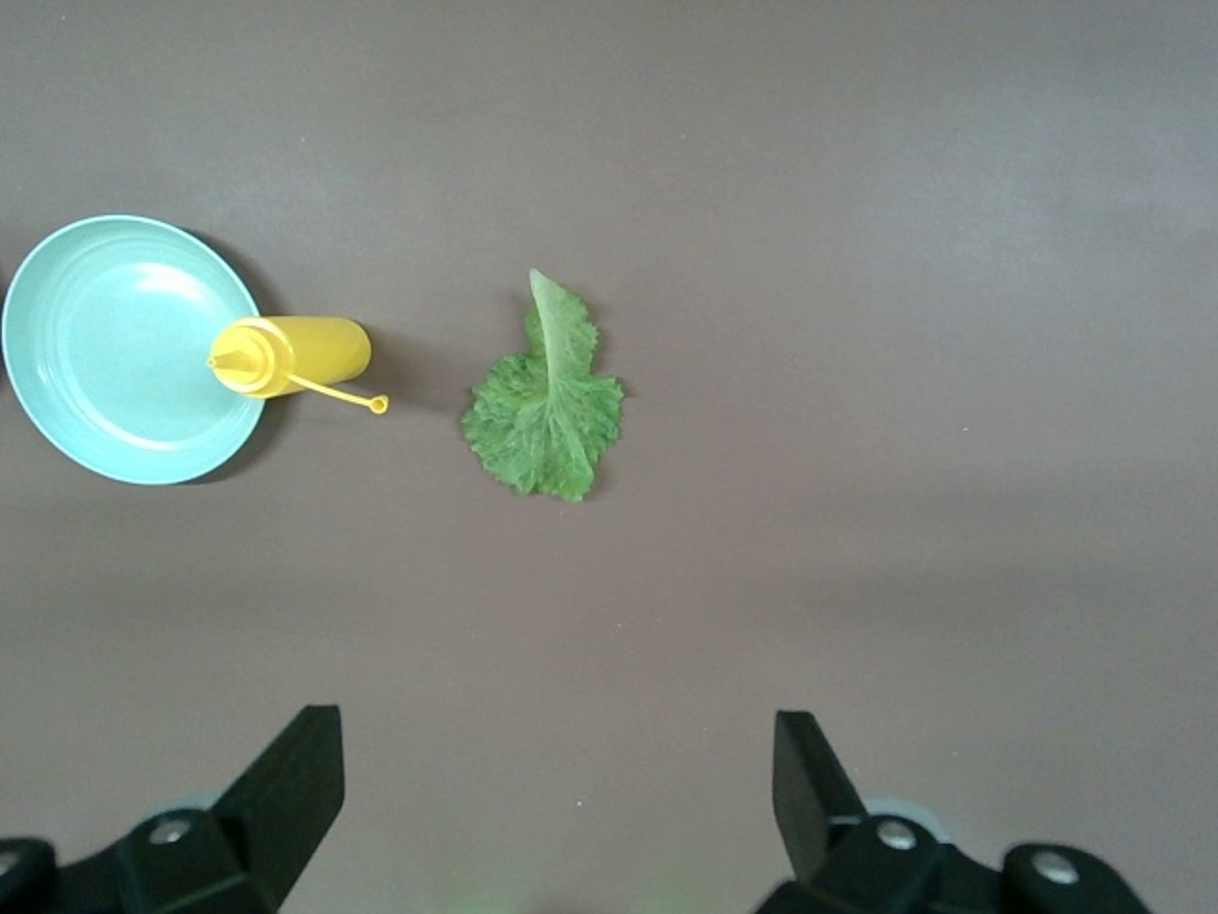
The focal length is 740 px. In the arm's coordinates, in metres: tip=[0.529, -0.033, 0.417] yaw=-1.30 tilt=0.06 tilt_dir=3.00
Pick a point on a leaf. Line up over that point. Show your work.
Leaf: pixel (539, 427)
Going straight down, the gripper lands at: (606, 447)
Gap right in the picture ≈ -0.051 m
Gap up in the picture ≈ 0.017 m
Picture right, in the arm's axes = (cos(yaw), sin(yaw)) = (cos(-1.30), sin(-1.30)) = (0.267, -0.964)
Picture up, in the arm's axes = (-sin(yaw), cos(yaw)) = (0.964, 0.267)
Move = gap right * picture right + gap up * picture up = -0.051 * (0.267, -0.964) + 0.017 * (0.964, 0.267) = (0.003, 0.054) m
Goal = tip + move = (0.529, -0.033) + (0.003, 0.054) = (0.532, 0.021) m
Length of the move = sqrt(0.003^2 + 0.054^2) = 0.054 m
Lined up to begin with (within 0.02 m)? 0.054 >= 0.02, so no
